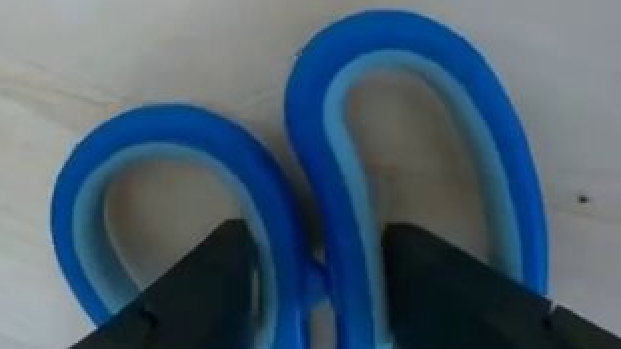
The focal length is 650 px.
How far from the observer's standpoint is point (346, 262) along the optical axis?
96 millimetres

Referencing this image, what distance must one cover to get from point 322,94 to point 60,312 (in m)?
0.06

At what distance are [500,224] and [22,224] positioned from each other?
0.08m

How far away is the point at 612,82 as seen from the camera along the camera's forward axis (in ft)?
0.33

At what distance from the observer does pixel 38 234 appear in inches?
4.21

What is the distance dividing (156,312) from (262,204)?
0.097 feet

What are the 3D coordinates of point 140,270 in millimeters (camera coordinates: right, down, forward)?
(-29, 16, 108)

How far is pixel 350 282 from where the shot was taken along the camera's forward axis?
0.317ft

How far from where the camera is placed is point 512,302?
3.01 inches

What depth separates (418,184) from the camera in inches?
4.07

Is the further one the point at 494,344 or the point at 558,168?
the point at 558,168

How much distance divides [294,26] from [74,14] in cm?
3.5

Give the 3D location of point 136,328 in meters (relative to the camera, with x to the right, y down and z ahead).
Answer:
(-0.018, 0.016, 0.066)

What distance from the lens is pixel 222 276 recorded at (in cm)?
8.0

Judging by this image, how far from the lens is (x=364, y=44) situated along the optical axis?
0.299 feet

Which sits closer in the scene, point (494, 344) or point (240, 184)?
point (494, 344)

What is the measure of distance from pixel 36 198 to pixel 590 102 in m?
0.09

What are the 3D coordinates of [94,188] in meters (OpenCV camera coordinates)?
(-0.034, 0.002, 0.099)

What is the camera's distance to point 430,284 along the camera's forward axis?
83 millimetres

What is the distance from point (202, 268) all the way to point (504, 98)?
0.05 meters

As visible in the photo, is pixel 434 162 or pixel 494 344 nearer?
pixel 494 344
